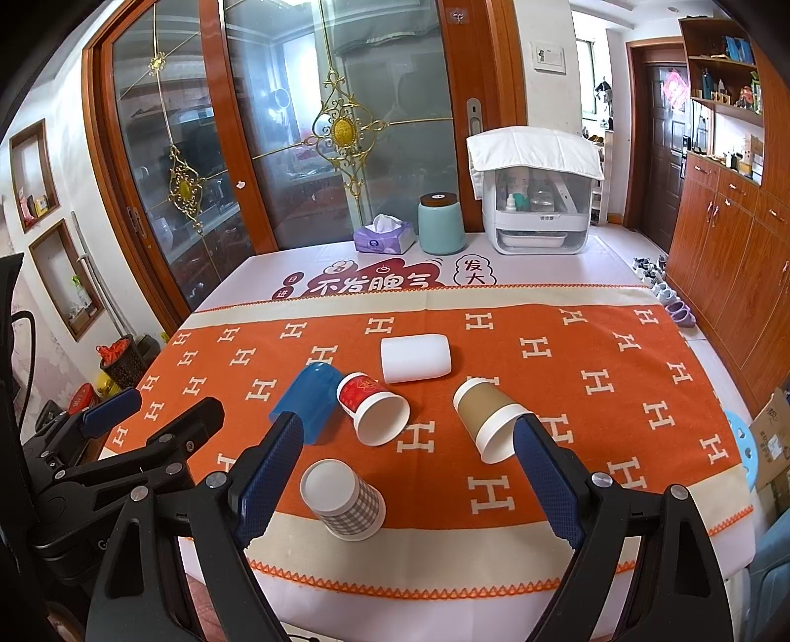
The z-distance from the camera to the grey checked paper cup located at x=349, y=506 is 24.0 centimetres.
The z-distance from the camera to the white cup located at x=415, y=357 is 41.5 centimetres.
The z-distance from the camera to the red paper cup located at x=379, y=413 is 35.5 centimetres.
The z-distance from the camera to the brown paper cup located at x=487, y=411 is 31.8 centimetres.
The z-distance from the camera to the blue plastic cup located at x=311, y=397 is 37.6 centimetres.
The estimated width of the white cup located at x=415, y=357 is 6.3 centimetres.
